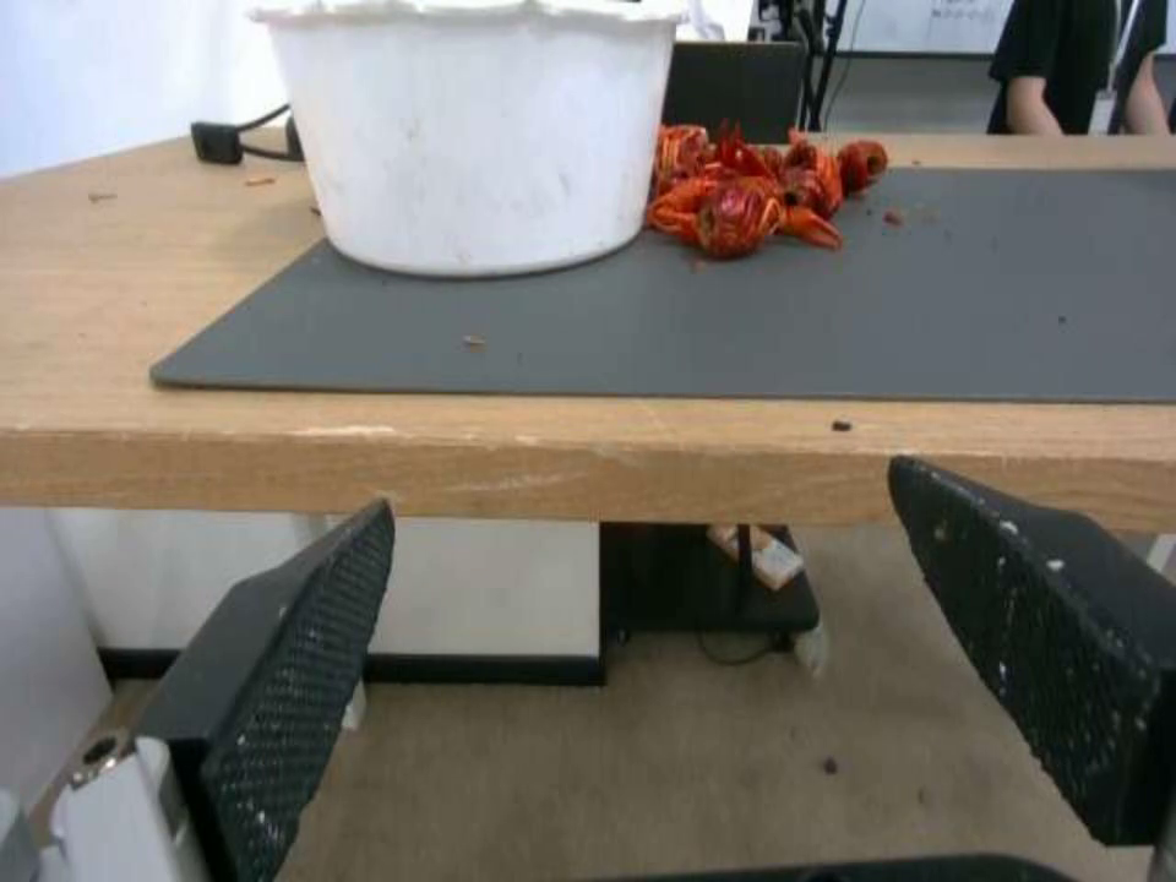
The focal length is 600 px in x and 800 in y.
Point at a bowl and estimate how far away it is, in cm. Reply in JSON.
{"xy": [478, 134], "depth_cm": 25.1}
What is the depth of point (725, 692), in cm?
112.4
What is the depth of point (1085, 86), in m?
1.578
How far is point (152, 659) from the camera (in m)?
1.164
